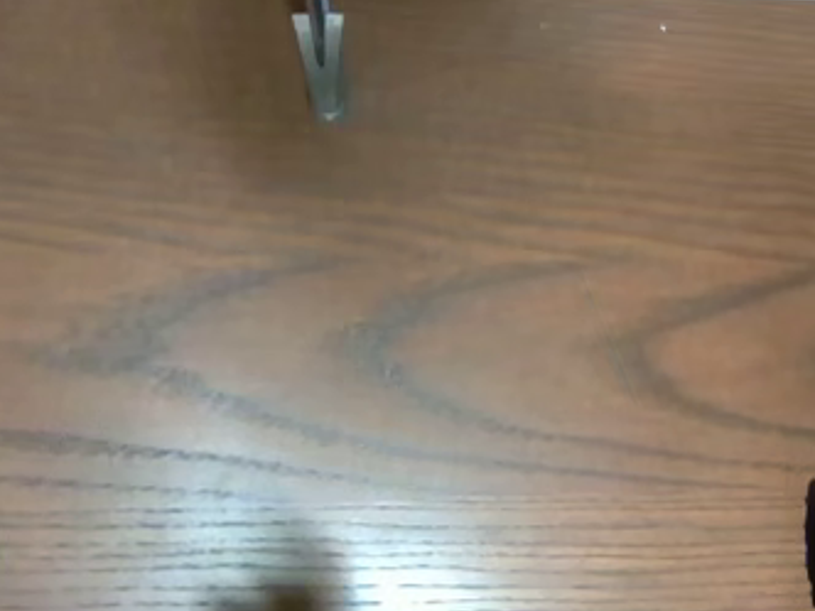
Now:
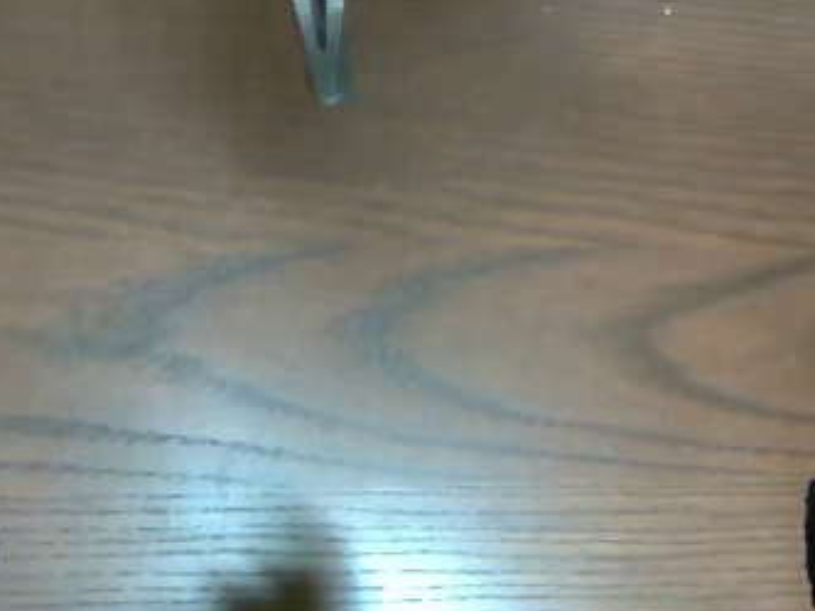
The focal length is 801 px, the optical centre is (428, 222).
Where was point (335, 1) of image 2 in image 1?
[333, 19]
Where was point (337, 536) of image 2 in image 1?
[335, 550]
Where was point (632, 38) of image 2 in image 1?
[628, 54]
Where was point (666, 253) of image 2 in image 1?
[662, 268]
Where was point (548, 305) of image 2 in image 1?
[545, 319]
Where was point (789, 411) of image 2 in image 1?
[785, 425]
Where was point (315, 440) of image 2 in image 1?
[313, 454]
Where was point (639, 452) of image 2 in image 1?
[636, 466]
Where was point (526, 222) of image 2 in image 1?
[523, 236]
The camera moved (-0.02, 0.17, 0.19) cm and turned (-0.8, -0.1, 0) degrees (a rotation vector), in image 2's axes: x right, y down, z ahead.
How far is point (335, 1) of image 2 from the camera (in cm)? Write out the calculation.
Match in image 1: (333, 19)
Lens distortion: small
With the camera's turn undone = (333, 19) rotated by (0.8, 0.1, 0) degrees = (334, 7)
Parallax in y = 7 - 1 = 6 px, too small to triangulate
Estimated depth ≈ 25.6 cm
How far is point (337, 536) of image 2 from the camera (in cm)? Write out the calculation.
Match in image 1: (335, 550)
Lens distortion: small
With the camera's turn undone = (335, 550) rotated by (0.8, 0.1, 0) degrees = (337, 537)
Parallax in y = 537 - 536 = 1 px, too small to triangulate
Estimated depth ≈ 31.6 cm
